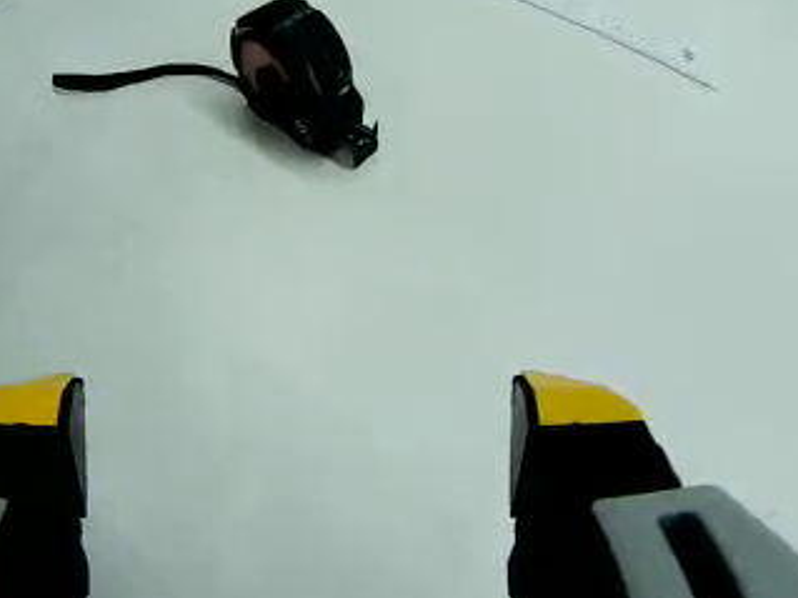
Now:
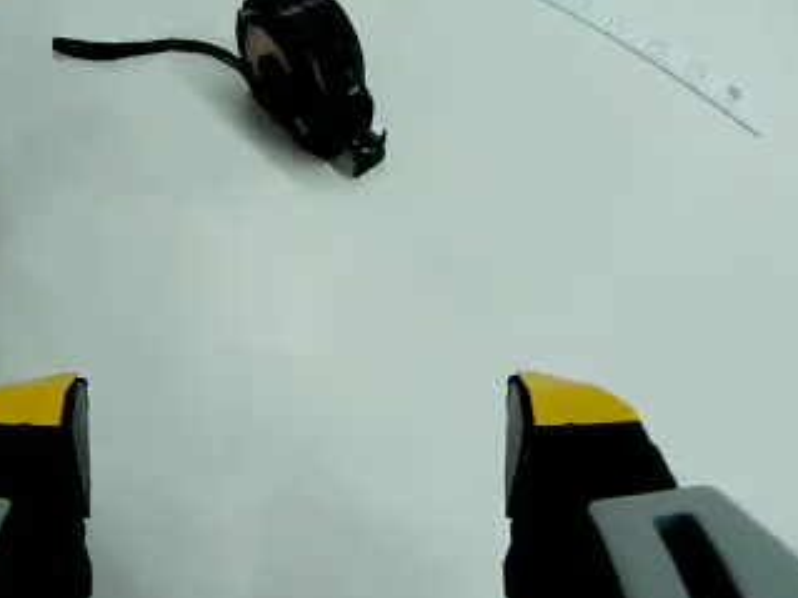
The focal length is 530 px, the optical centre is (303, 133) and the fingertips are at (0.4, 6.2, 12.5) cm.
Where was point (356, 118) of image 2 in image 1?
[349, 115]
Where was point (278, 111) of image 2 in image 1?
[276, 117]
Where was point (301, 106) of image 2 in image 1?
[299, 109]
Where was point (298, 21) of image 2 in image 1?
[290, 33]
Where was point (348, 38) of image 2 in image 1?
[336, 44]
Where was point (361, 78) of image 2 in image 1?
[350, 78]
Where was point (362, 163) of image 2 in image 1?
[360, 154]
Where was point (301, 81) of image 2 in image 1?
[298, 86]
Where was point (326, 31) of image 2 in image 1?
[316, 39]
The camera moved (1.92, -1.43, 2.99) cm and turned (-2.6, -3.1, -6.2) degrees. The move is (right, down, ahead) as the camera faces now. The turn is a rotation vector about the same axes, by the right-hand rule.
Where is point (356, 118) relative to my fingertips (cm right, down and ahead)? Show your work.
Match in image 1: (349, 115)
Lens distortion: small
Corrected for the turn = (349, 115) rotated by (2.6, 3.1, 6.2) degrees = (381, 97)
Parallax in x = 381 - 356 = 25 px
Pixels from centre = 381 - 303 = 78 px
Depth = (focal length * move right - pixels from centre * move ahead) / parallax = (530 * 1.92 - 78 * 2.99) / 25 = (1017.6 - 233.22) / 25 = 784.38 / 25 = 31.4 cm
Right of the camera = (x - centre x) * depth / focal length = (356 - 303) * 31.4 / 530 = 3.1 cm
Down from the camera = (y - centre y) * depth / focal length = (118 - 133) * 31.4 / 530 = -0.9 cm
Offset = (right, down, depth) - fingertips = (3.1, -0.9, 31.4) - (0.4, 6.2, 12.5) = (2.7, -7.1, 18.9) cm
Between the fingers? no
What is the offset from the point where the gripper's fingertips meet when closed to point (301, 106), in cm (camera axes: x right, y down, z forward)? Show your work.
Match in image 1: (299, 109)
Lens distortion: small
Corrected for the turn = (299, 109) rotated by (2.6, 3.1, 6.2) degrees = (332, 86)
Parallax in x = 332 - 301 = 31 px
Pixels from centre = 332 - 303 = 29 px
Depth = (focal length * move right - pixels from centre * move ahead) / parallax = (530 * 1.92 - 29 * 2.99) / 31 = (1017.6 - 86.71) / 31 = 930.89 / 31 = 30.0 cm
Right of the camera = (x - centre x) * depth / focal length = (301 - 303) * 30.0 / 530 = -0.1 cm
Down from the camera = (y - centre y) * depth / focal length = (106 - 133) * 30.0 / 530 = -1.5 cm
Offset = (right, down, depth) - fingertips = (-0.1, -1.5, 30.0) - (0.4, 6.2, 12.5) = (-0.5, -7.7, 17.5) cm
Between the fingers? no
